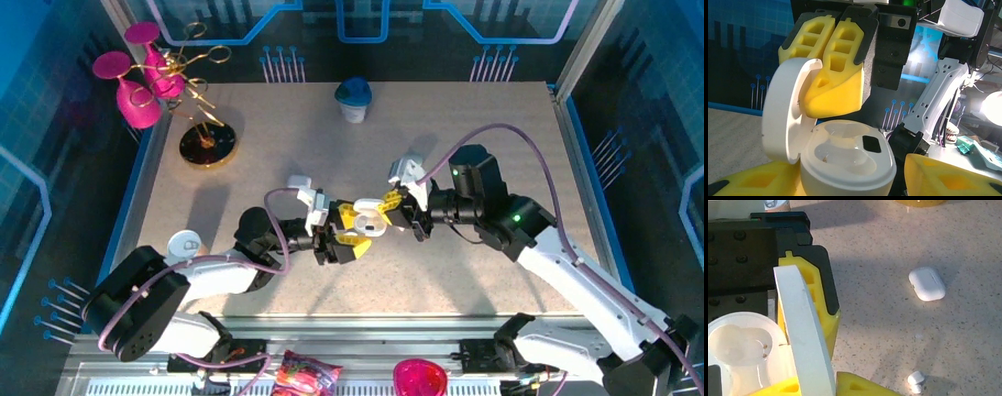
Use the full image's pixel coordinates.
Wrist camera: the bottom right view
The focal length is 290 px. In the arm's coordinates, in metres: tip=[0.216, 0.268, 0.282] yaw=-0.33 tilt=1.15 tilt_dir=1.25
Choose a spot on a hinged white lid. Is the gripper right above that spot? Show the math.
Hinged white lid: pixel (801, 324)
Going straight down, the gripper lands at: (824, 389)
Error right in the image ≈ -0.006 m
Error up in the image ≈ 0.008 m
Image right, in the arm's axes = (cos(yaw), sin(yaw)) = (cos(-0.33), sin(-0.33)) = (0.946, -0.324)
Image up, in the arm's axes = (-sin(yaw), cos(yaw)) = (0.324, 0.946)
Move = error right × image right + error up × image up = -0.006 × (0.946, -0.324) + 0.008 × (0.324, 0.946) = (-0.003, 0.010) m
Target = tip + move = (0.216, 0.268) + (-0.003, 0.010) = (0.213, 0.278) m
Length of the move = √((-0.003)² + 0.010²) = 0.010 m
Lined up (within 0.02 m)? 0.010 < 0.02, so yes
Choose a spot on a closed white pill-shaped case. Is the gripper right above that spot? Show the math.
Closed white pill-shaped case: pixel (927, 283)
Going straight down, the gripper lands at: (824, 389)
Error right in the image ≈ 0.154 m
Error up in the image ≈ 0.243 m
Image right, in the arm's axes = (cos(yaw), sin(yaw)) = (cos(-0.33), sin(-0.33)) = (0.946, -0.324)
Image up, in the arm's axes = (-sin(yaw), cos(yaw)) = (0.324, 0.946)
Move = error right × image right + error up × image up = 0.154 × (0.946, -0.324) + 0.243 × (0.324, 0.946) = (0.224, 0.180) m
Target = tip + move = (0.216, 0.268) + (0.224, 0.180) = (0.440, 0.448) m
Length of the move = √(0.224² + 0.180²) = 0.287 m
Lined up (within 0.02 m)? 0.287 ≥ 0.02, so no
